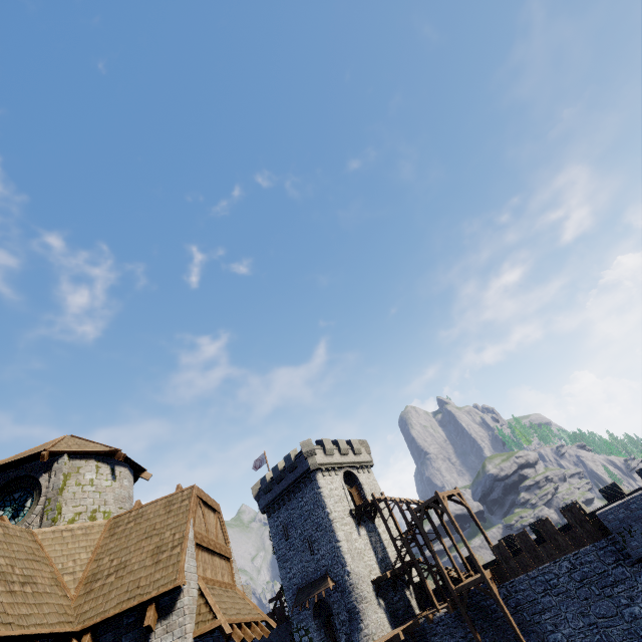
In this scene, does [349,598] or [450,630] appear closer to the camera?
[450,630]

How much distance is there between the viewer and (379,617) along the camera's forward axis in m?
26.4

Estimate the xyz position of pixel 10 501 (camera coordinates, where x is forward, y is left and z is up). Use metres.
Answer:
(11.51, 11.13, -6.46)

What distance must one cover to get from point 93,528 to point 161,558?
11.5ft

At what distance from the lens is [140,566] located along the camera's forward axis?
9211 mm

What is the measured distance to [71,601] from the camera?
8.67m

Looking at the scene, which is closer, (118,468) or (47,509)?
(47,509)

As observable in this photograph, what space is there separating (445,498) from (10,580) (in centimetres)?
2844

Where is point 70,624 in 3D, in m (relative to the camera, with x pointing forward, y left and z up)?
(7.96, 6.21, -7.53)

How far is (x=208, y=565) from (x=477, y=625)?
24.4 meters

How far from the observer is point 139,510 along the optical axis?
11422 mm

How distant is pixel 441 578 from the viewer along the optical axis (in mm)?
28484

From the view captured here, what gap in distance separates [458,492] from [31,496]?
101 ft

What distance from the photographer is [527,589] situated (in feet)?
74.0

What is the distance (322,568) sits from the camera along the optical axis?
30562mm

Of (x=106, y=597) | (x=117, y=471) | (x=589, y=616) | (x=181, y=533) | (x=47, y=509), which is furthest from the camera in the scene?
(x=589, y=616)

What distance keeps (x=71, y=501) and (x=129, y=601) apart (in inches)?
203

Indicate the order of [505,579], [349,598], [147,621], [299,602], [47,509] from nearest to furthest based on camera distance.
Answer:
1. [147,621]
2. [47,509]
3. [505,579]
4. [349,598]
5. [299,602]

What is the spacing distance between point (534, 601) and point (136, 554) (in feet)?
87.8

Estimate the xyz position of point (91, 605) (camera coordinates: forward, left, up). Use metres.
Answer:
(8.45, 6.04, -7.49)

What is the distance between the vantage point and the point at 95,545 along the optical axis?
34.0ft

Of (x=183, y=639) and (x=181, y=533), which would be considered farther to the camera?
(x=181, y=533)

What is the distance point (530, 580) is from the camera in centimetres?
2255
